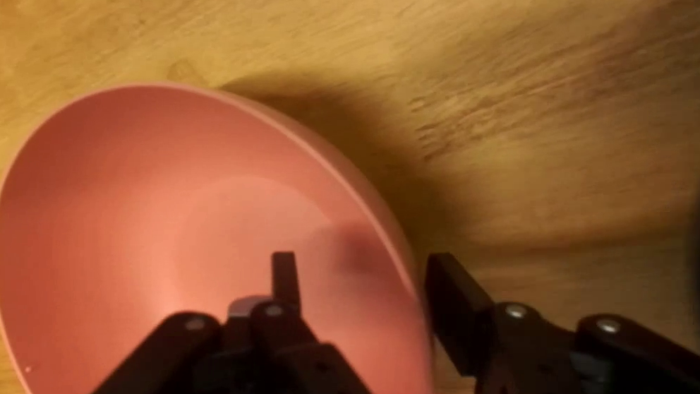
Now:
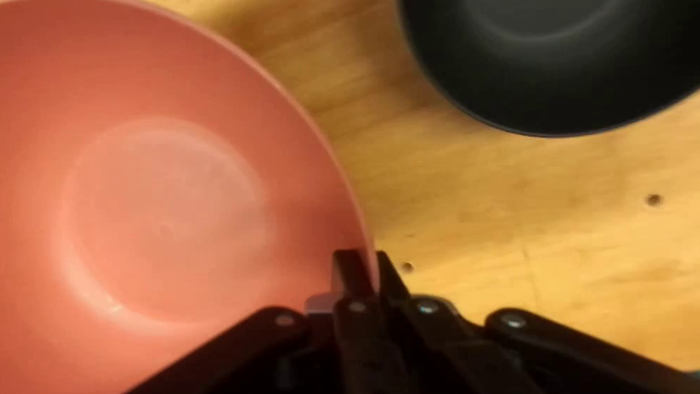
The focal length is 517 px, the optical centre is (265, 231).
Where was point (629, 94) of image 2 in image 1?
out of view
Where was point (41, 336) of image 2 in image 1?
out of view
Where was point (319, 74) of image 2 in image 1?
hidden
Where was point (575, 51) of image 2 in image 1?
out of view
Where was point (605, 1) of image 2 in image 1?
out of view
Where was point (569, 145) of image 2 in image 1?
out of view
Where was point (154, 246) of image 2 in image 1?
out of view
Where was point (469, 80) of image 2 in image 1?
out of view
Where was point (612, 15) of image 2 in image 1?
out of view
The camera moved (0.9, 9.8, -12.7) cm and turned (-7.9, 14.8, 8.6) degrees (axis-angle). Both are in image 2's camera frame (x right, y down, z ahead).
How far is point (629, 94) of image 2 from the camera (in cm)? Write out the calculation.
In image 1: out of view, so can't triangulate
Depth by eye ≈ 26.8 cm
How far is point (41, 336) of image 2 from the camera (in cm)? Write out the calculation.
In image 1: out of view, so can't triangulate
Depth by eye ≈ 22.2 cm
